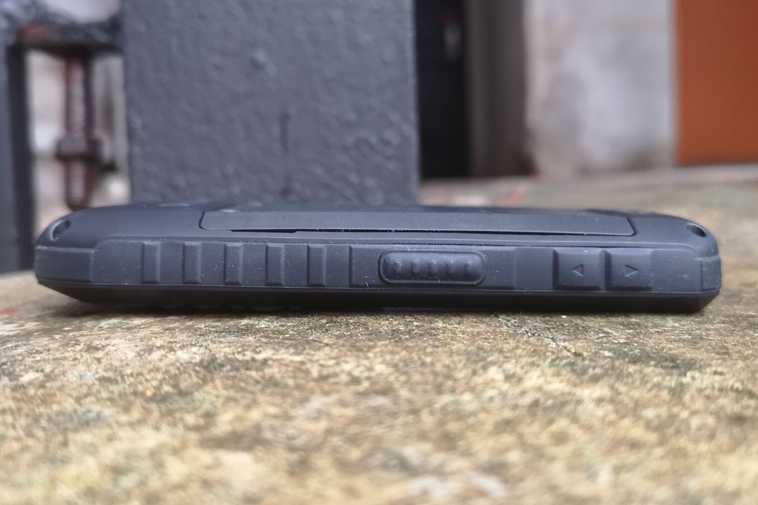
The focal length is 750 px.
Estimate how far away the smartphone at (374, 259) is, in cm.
17.4
